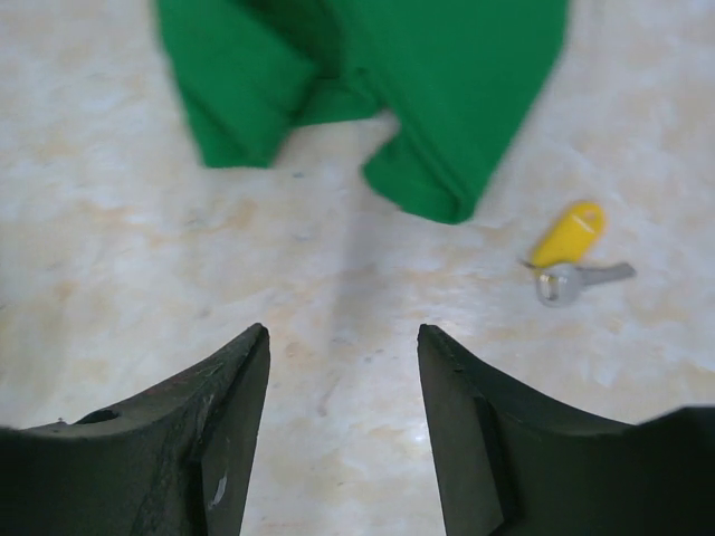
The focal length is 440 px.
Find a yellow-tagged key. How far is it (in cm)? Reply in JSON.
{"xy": [579, 226], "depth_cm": 23.6}
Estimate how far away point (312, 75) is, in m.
0.203
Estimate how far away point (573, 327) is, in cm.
24.3
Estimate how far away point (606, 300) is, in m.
0.241
